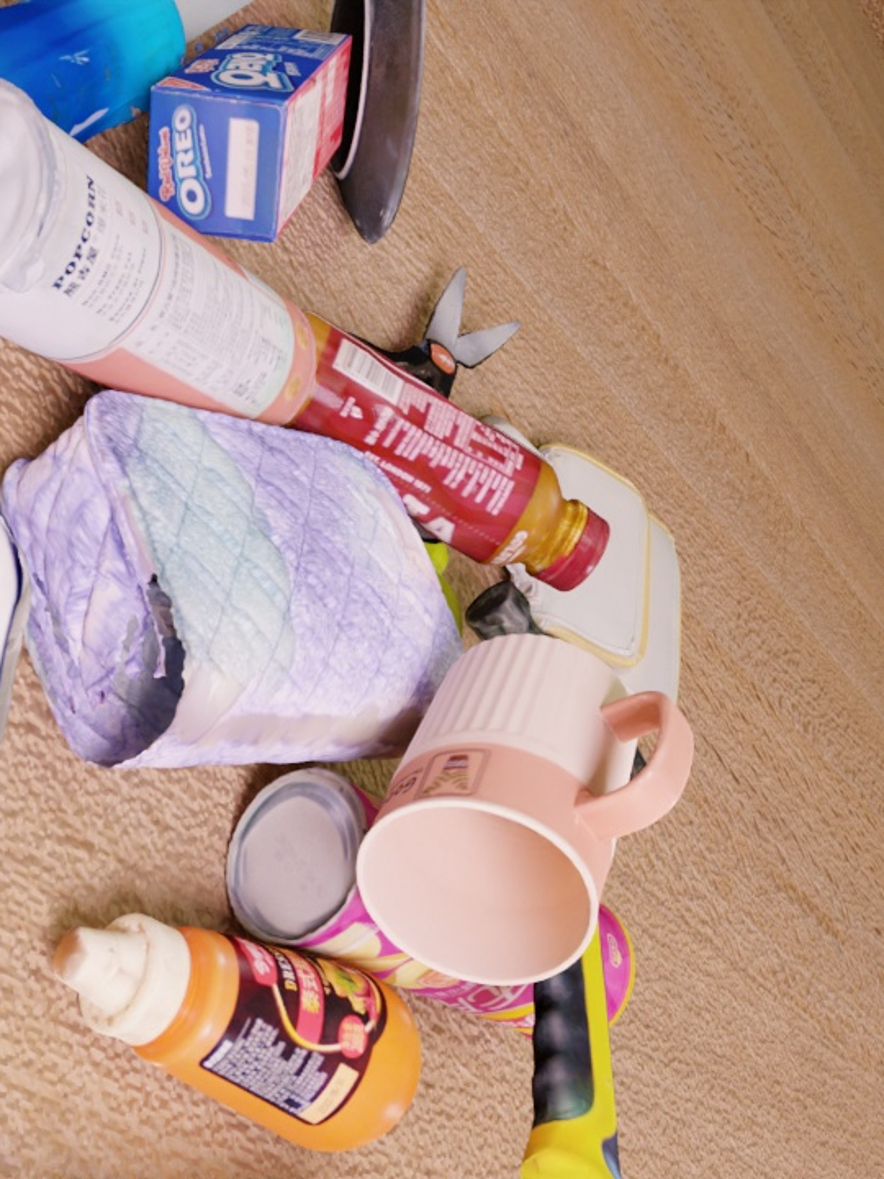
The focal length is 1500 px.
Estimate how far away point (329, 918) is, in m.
0.600
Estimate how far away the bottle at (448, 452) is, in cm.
67.9
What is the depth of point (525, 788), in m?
0.497
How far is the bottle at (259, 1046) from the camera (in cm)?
52.5
